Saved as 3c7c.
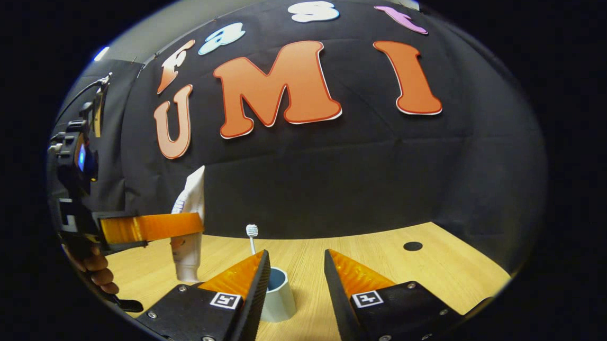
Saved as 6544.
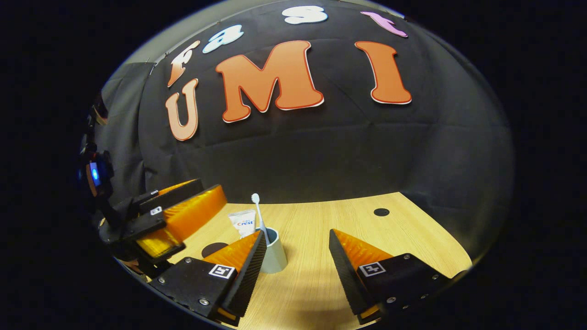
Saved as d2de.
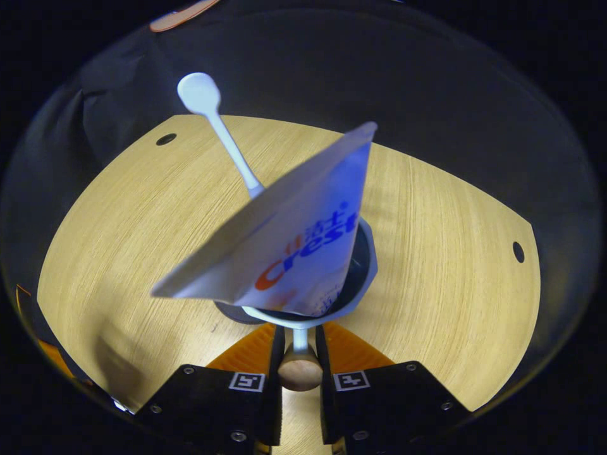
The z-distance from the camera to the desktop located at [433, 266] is 8 in.
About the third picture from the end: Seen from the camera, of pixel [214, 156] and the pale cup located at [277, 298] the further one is pixel [214, 156].
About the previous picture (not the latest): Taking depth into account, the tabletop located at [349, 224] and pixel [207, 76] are 32 in apart.
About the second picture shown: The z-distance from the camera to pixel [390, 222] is 14 in.
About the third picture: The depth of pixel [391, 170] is 12 in.
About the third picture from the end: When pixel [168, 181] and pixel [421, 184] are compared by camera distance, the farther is pixel [168, 181].
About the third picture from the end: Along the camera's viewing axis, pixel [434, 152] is 15 in out.
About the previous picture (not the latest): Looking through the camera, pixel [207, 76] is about 16 in away.
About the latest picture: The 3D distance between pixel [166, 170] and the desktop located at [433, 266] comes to 17 in.
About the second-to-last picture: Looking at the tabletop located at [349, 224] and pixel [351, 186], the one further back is pixel [351, 186].
